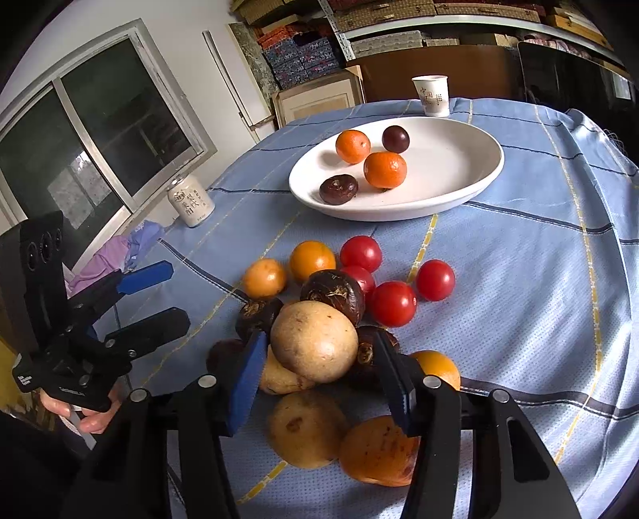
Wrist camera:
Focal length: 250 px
What's the range from the camera to the round tan fruit located at [316, 341]? [millimeters] Roughly is fine.
=> 106 mm
What's the range from the camera to the spot at pixel [461, 186]? [millimeters] Roughly is fine.
=> 210 mm
What's the range from the camera to the spot at pixel [474, 418]? [millimeters] Roughly is fine.
=> 59 mm
What's the range from the camera to the spot at pixel [191, 141]? [millimeters] Roughly is fine.
=> 1175 mm
What's the range from the camera to the spot at pixel [483, 345]? [millimeters] Roughly is fine.
=> 123 mm
What's the range from the camera to the spot at pixel [453, 95]? [millimeters] Roughly is fine.
=> 834 mm
Along the viewing direction, how far away is the spot at pixel [241, 268]? [millimeters] Roughly is fine.
=> 260 mm
Tell me the distance from the camera to the spot at pixel [350, 439]. [millimeters] Roughly is fine.
=> 91 mm
